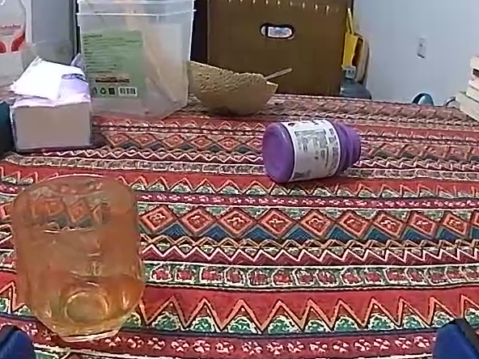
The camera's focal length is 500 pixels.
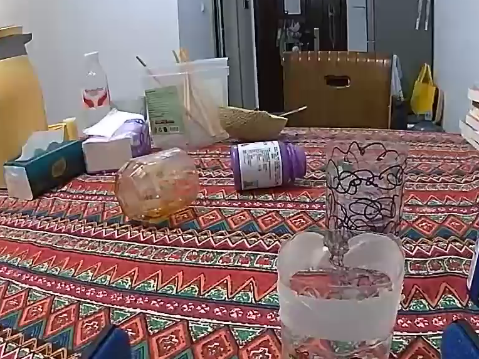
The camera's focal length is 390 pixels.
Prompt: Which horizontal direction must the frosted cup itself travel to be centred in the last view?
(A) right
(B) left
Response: (B)

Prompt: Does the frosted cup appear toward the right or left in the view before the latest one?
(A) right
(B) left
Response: (B)

